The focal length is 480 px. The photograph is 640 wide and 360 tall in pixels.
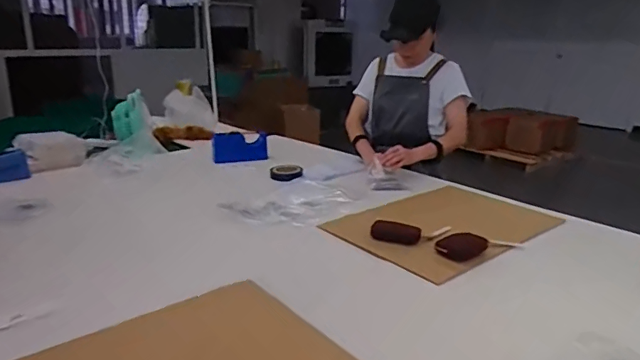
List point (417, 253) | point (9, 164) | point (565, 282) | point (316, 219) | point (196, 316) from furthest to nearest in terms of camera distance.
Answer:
1. point (9, 164)
2. point (316, 219)
3. point (417, 253)
4. point (565, 282)
5. point (196, 316)

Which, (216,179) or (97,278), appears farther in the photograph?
(216,179)

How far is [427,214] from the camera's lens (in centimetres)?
124.0

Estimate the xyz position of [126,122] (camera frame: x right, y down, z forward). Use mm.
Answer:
(-813, -241, 2037)

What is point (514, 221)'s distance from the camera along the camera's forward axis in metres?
1.170

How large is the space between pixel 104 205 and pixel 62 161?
0.850 ft

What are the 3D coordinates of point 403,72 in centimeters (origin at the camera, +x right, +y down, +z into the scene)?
(28.7, -37.1, 167.4)

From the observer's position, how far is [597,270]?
98.5 cm

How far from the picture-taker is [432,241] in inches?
44.84

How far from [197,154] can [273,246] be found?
1.942ft

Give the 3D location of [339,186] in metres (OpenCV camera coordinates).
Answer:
(0.060, 0.021, 1.516)

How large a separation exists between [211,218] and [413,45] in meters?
0.896

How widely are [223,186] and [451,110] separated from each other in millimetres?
820

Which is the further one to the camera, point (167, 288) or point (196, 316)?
point (167, 288)

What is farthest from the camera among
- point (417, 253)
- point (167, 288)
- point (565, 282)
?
point (167, 288)

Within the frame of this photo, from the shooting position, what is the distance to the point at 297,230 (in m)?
1.321

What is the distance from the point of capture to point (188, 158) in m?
1.734

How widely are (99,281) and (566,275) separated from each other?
1.278 meters

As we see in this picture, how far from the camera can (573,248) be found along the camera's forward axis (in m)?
1.052

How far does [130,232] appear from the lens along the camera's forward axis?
155.2 cm

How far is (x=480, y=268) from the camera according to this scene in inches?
39.21

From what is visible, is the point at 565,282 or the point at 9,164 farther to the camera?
the point at 9,164

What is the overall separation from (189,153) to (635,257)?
4.530 feet
